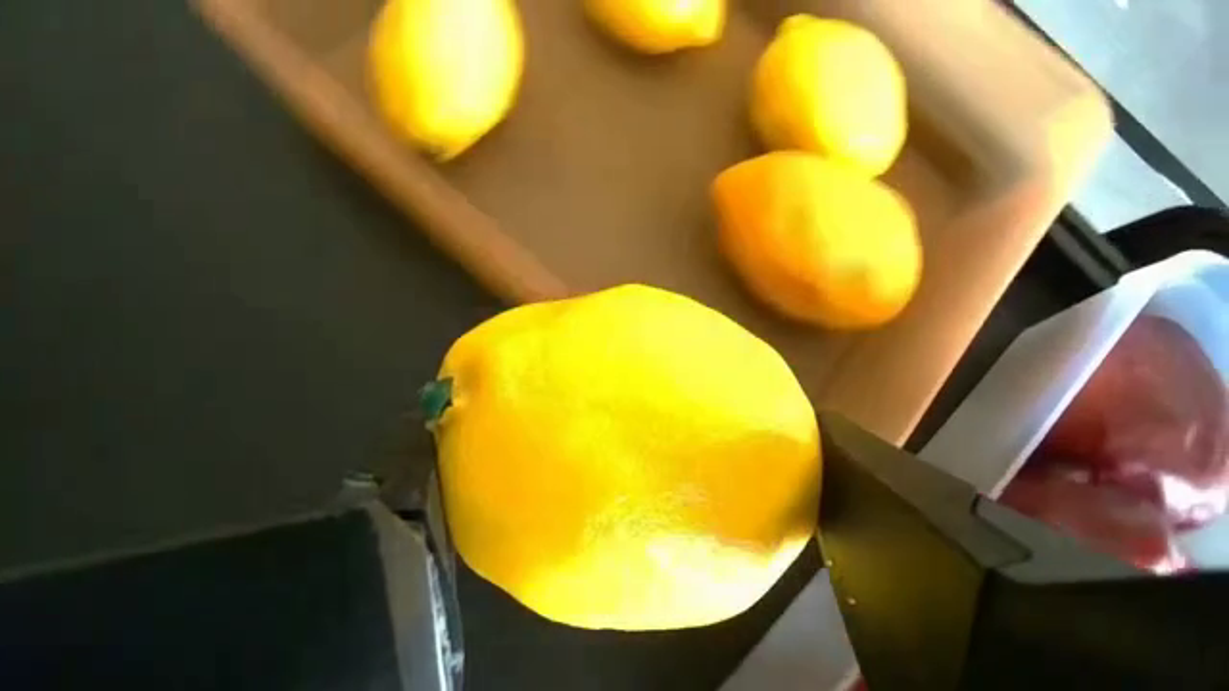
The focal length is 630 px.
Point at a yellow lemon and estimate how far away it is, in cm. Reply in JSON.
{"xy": [625, 457], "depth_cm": 8.4}
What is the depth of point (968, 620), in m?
0.061
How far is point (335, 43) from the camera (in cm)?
25.3
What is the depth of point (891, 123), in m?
0.243
